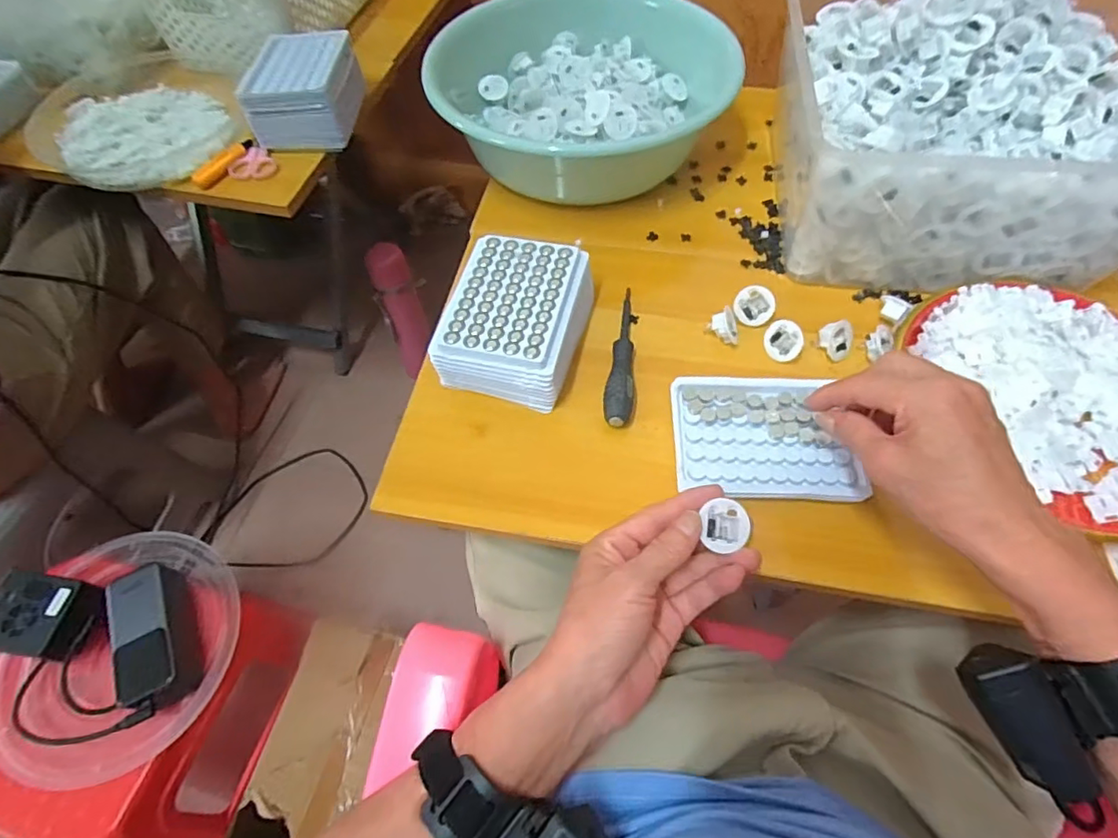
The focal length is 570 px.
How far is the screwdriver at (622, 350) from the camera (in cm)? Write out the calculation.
Edges: (626, 288), (626, 425)
True size parallel to the image plane ~ 11.3 cm
Size in the image = 425 - 288 = 137 px
Depth = focal length * true size / size in the image = 570 * 11.3 / 137 = 47.0 cm
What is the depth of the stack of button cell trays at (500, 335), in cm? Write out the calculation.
Edges: (543, 241), (485, 395)
True size parallel to the image plane ~ 13.5 cm
Size in the image = sqrt((543 - 485)**2 + (395 - 241)**2) = 165 px
Depth = focal length * true size / size in the image = 570 * 13.5 / 165 = 46.6 cm
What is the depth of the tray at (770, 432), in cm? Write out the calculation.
Edges: (675, 464), (863, 468)
True size parallel to the image plane ~ 13.7 cm
Size in the image = sqrt((863 - 675)**2 + (468 - 464)**2) = 188 px
Depth = focal length * true size / size in the image = 570 * 13.7 / 188 = 41.5 cm
